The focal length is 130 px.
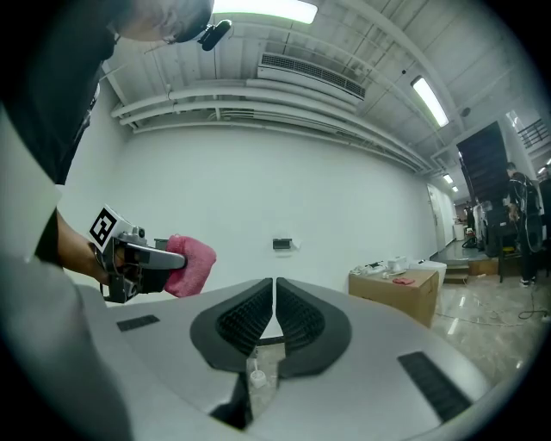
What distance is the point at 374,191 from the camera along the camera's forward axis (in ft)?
5.62

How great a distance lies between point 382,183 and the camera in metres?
1.82

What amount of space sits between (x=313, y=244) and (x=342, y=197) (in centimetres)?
72.5

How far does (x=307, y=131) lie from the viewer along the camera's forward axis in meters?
1.60

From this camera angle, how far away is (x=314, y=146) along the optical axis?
1.63 meters

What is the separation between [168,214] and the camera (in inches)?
43.35

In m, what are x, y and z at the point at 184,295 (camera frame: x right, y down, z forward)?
(-0.150, 0.130, 0.175)

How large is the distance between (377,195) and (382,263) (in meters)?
1.02

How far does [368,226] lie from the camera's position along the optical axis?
154.4 cm

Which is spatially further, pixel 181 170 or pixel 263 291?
pixel 181 170

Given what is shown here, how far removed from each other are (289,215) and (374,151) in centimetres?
199.9

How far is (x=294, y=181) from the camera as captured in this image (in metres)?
1.44

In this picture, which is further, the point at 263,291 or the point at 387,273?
the point at 387,273

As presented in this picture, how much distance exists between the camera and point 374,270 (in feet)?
3.93

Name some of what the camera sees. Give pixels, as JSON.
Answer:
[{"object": "cardboard box", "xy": [395, 292]}]

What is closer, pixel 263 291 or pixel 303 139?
pixel 263 291

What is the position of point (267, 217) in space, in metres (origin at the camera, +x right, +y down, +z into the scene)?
(-0.071, 0.002, 1.293)

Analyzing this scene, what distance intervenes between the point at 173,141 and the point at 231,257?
1582 mm
